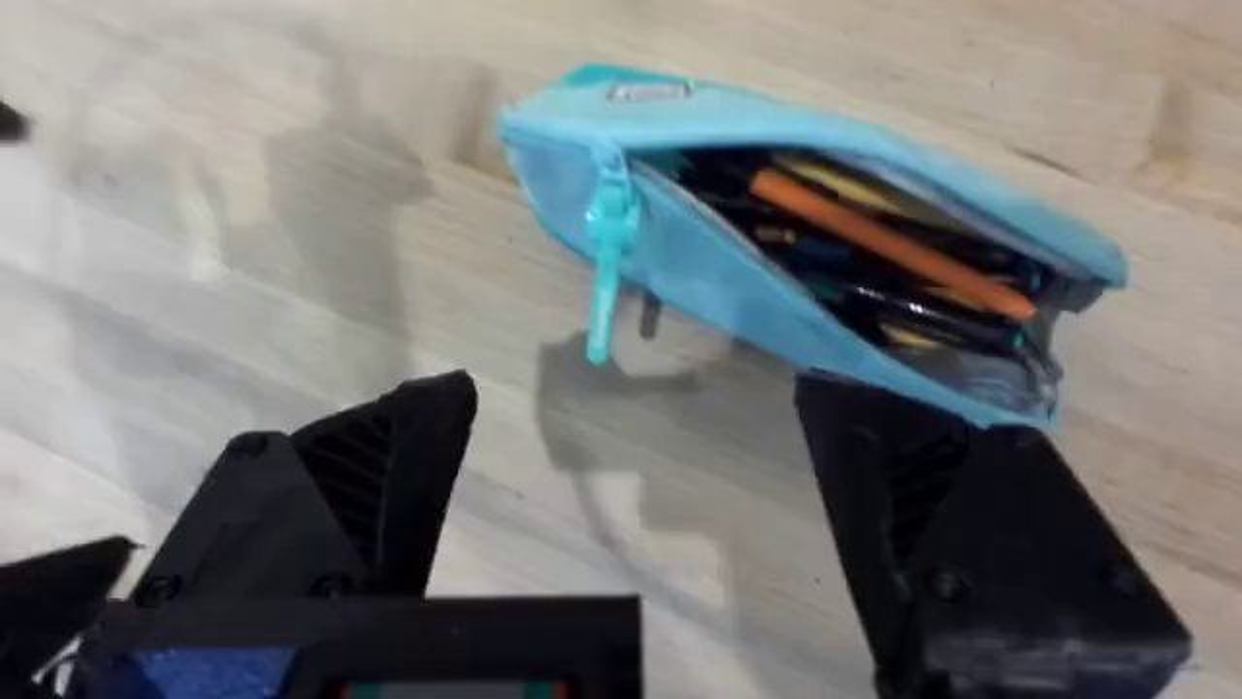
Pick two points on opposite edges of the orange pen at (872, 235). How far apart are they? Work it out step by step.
True size ≈ 11.4 cm
Edges: (753, 177), (1033, 314)
Size in pixels = sqrt((1033 - 753)^2 + (314 - 177)^2) = 312 px
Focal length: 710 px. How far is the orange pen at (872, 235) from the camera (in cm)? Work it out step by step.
Depth = focal length * true size / size in pixels = 710 * 11.4 / 312 = 25.9 cm
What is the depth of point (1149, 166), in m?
0.29
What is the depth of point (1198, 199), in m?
0.29
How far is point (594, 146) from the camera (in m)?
0.23
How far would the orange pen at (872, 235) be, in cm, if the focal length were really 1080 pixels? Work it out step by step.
Depth = focal length * true size / size in pixels = 1080 * 11.4 / 312 = 39.5 cm
